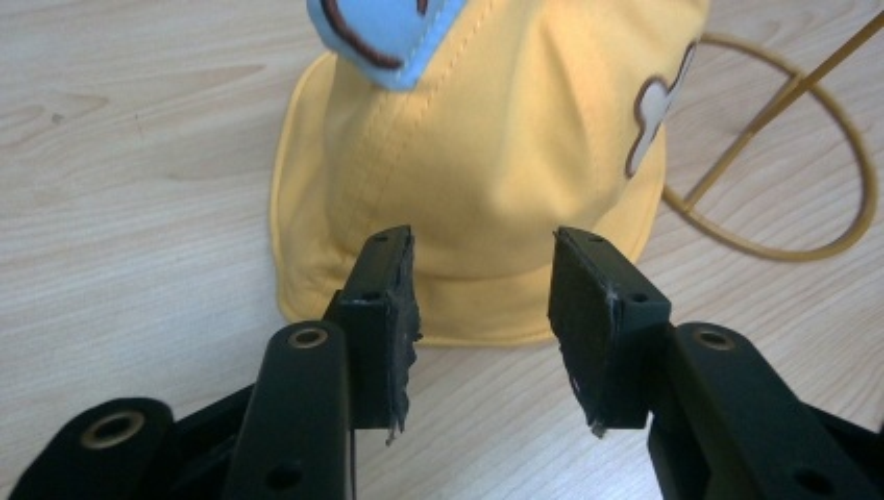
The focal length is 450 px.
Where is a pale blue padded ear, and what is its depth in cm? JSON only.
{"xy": [384, 34], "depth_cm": 10.5}
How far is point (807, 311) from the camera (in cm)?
22.1
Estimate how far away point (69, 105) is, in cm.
20.4
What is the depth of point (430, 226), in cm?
13.6
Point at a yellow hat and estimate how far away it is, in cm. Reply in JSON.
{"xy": [505, 153], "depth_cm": 12.8}
